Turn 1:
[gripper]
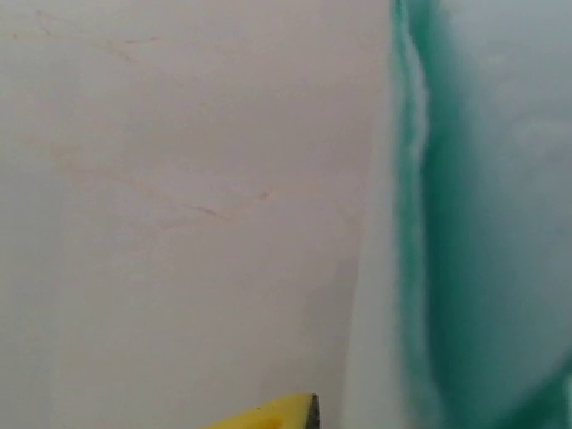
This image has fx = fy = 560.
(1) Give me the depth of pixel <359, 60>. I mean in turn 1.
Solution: Around 13.7 centimetres.
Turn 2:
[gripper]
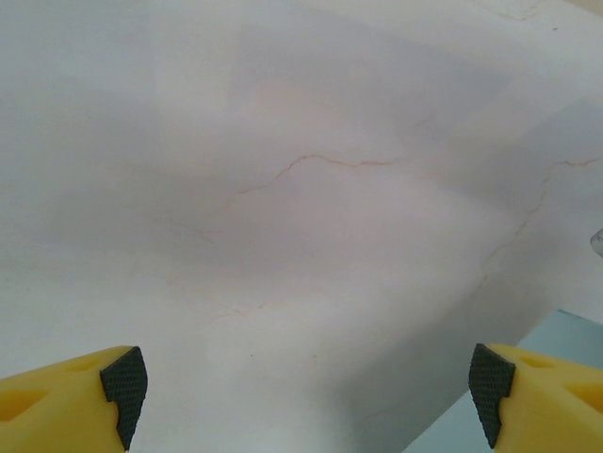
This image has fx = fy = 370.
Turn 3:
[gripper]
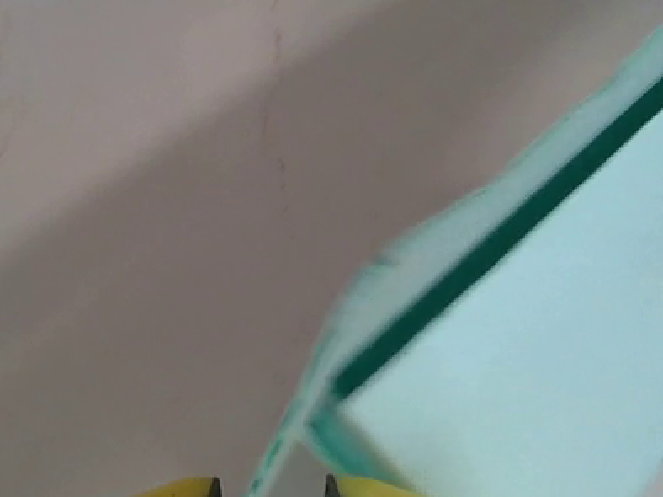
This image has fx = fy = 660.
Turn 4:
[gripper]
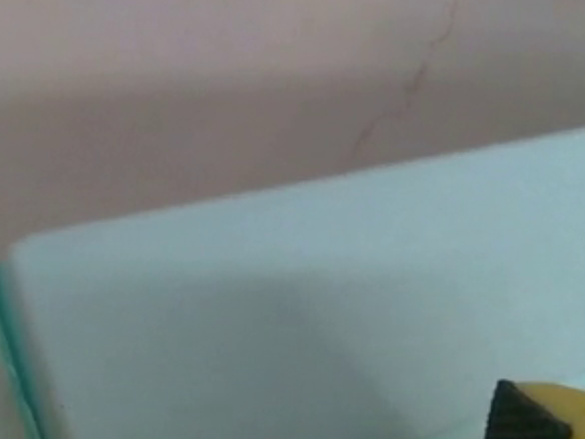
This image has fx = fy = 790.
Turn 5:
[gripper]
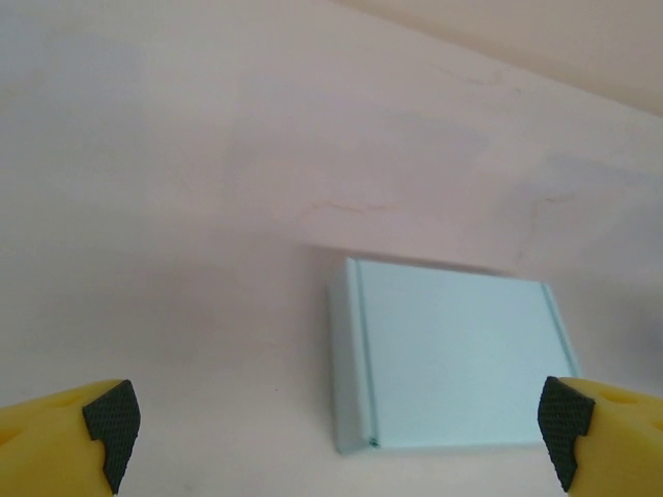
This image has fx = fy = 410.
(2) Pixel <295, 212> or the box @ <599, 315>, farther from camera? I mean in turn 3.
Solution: Pixel <295, 212> is further.
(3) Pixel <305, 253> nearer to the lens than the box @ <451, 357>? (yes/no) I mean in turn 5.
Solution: no
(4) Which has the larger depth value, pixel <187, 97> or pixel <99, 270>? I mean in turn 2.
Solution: Pixel <187, 97> is the farther one.
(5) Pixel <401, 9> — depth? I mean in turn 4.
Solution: Roughly 31.4 centimetres.
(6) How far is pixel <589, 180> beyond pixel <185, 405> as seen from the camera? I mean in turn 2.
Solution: Around 15.3 centimetres deeper.
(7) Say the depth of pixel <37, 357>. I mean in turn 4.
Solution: Maybe 9.4 centimetres.
